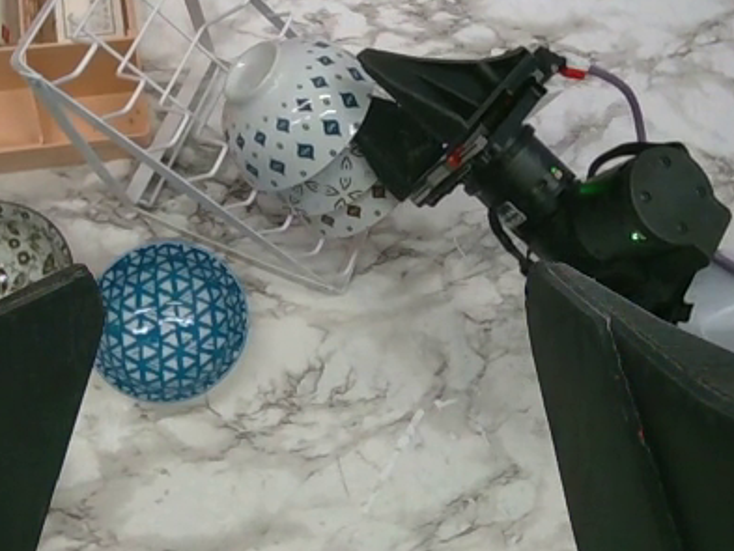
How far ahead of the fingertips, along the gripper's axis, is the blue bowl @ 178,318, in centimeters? 18.6 cm
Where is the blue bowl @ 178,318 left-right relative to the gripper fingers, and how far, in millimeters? Left by 114 mm
